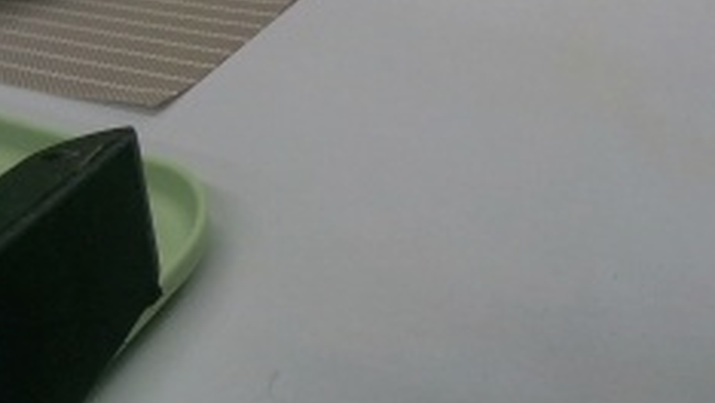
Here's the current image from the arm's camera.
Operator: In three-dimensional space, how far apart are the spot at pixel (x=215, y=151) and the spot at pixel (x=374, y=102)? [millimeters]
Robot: 63 mm.
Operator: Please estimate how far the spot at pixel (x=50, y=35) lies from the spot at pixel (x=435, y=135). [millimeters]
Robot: 204 mm.
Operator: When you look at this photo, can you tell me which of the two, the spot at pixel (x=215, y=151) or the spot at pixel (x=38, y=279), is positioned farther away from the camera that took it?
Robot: The spot at pixel (x=215, y=151).
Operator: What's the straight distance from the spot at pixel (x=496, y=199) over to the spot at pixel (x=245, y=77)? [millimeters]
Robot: 127 mm.
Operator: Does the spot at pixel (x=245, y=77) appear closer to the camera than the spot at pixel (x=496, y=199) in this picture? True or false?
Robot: False.
